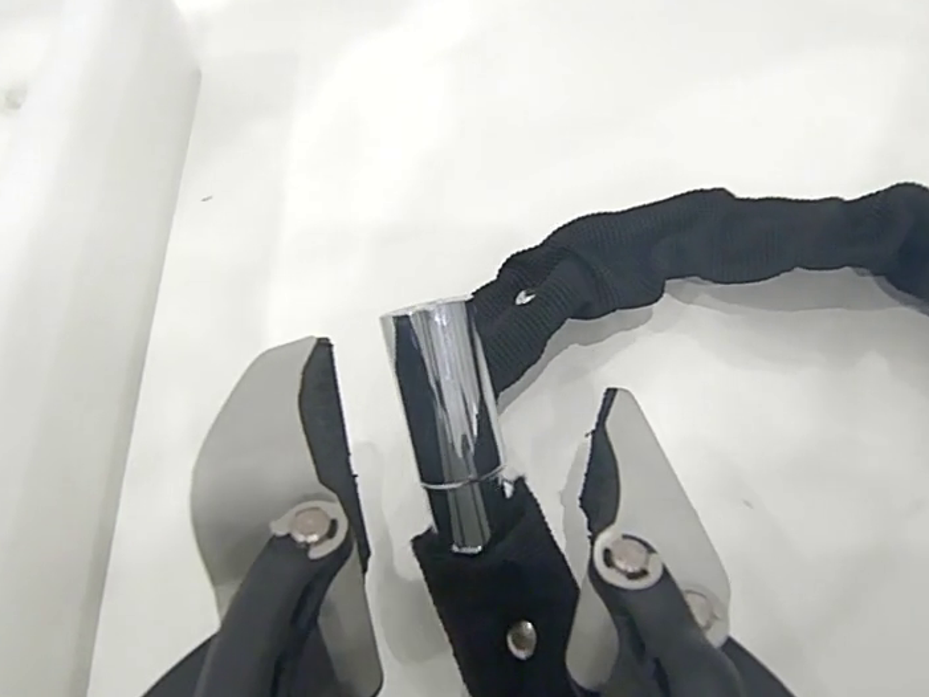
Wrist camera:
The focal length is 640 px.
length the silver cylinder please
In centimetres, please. I'd say 5 cm.
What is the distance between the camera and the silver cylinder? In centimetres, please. Depth: 11 cm.
